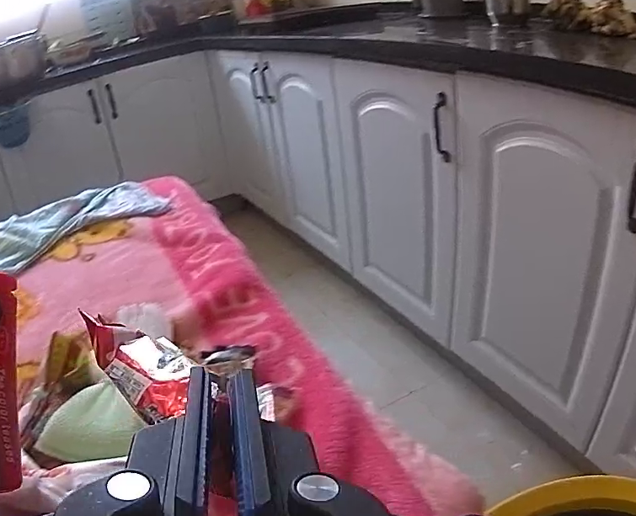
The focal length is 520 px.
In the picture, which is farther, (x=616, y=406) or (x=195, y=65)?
(x=195, y=65)

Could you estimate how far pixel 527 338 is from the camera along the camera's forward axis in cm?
87.7

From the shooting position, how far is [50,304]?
54.3 cm

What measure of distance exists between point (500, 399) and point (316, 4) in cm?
172.4

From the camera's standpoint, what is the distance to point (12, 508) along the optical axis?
254 millimetres

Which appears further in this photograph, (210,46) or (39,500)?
(210,46)

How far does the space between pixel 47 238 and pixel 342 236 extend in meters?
0.85

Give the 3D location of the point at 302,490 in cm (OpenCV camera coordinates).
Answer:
(-0.1, 3.8, 8.0)

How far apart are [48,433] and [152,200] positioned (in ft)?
1.69

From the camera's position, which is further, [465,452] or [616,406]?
[465,452]

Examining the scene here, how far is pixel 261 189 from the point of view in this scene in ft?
5.97

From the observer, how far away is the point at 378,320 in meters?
1.38

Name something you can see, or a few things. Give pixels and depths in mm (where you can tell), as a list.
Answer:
- black countertop [605,59]
- pale green pouch [91,421]: 335 mm
- pink blanket [226,295]: 513 mm

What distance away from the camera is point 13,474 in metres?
0.17

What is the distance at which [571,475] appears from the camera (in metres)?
0.87

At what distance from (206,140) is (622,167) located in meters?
1.58

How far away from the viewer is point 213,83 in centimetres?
183.2

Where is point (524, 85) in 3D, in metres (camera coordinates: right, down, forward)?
(0.316, -0.251, 0.698)
